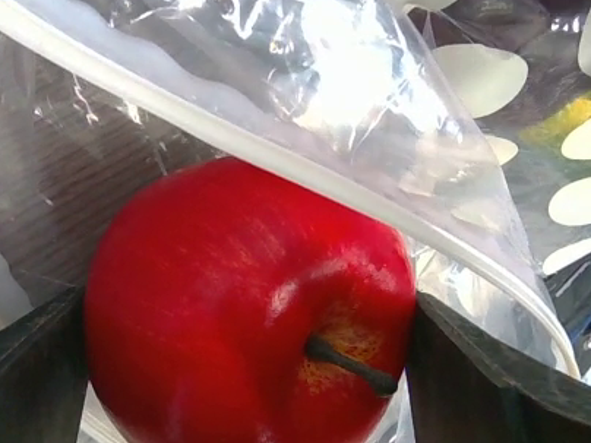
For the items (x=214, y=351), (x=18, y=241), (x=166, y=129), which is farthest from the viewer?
(x=166, y=129)

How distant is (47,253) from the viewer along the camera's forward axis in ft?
0.472

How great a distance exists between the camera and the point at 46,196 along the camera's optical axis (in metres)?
0.140

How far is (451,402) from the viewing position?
110 millimetres

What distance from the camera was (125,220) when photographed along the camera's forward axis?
0.384ft

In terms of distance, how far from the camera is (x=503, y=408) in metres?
0.088

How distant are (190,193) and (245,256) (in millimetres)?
19

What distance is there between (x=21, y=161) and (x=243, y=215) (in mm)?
63

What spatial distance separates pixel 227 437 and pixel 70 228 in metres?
0.073

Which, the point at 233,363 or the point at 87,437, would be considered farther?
the point at 87,437

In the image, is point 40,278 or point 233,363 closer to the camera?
point 233,363

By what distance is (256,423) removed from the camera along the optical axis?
10.7 centimetres

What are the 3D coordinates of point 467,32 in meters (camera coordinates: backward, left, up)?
(-0.151, -0.044, 0.048)

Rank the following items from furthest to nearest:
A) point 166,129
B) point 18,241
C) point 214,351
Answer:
point 166,129, point 18,241, point 214,351

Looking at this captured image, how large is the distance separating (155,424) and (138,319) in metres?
0.021

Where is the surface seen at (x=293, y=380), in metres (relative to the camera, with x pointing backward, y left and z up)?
(-0.110, 0.001, -0.031)

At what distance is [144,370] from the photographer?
10.6cm

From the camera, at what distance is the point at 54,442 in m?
0.115

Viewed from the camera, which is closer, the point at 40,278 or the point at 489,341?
the point at 489,341

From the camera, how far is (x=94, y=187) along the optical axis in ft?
0.486

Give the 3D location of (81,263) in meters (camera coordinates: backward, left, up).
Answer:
(-0.151, 0.058, -0.011)

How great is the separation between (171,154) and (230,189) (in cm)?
5.5
